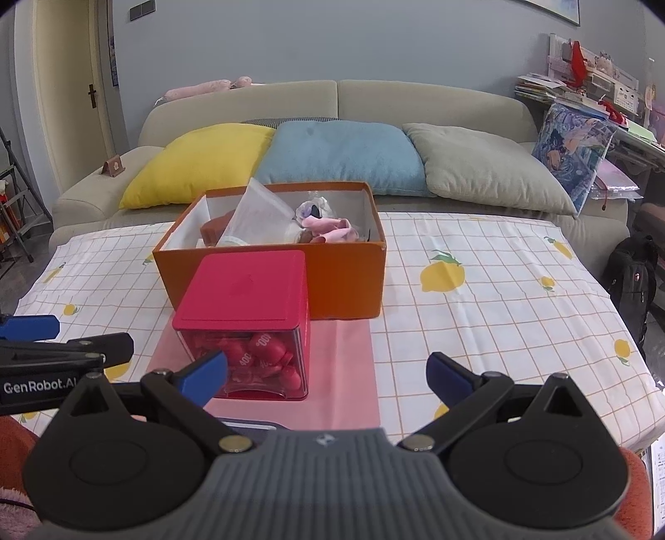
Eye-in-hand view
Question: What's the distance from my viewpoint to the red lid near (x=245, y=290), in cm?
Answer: It's roughly 28.7cm from the lens.

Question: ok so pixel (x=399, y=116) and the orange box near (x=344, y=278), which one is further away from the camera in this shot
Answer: Pixel (x=399, y=116), I'd say.

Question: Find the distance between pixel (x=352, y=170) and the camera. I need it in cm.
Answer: It's 67.2cm away.

